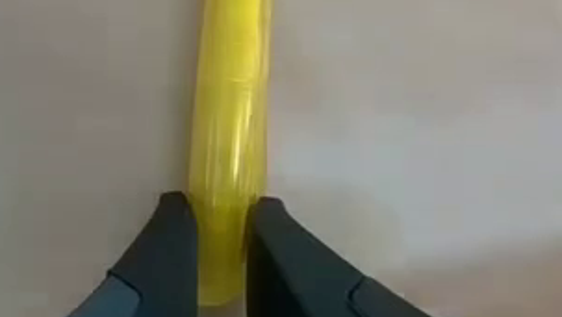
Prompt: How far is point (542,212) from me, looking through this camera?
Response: 4.2 in

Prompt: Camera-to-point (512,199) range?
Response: 4.1 in

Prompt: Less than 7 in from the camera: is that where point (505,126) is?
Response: Yes

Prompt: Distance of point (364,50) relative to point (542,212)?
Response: 1.6 in

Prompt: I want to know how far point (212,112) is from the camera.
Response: 3.5 in

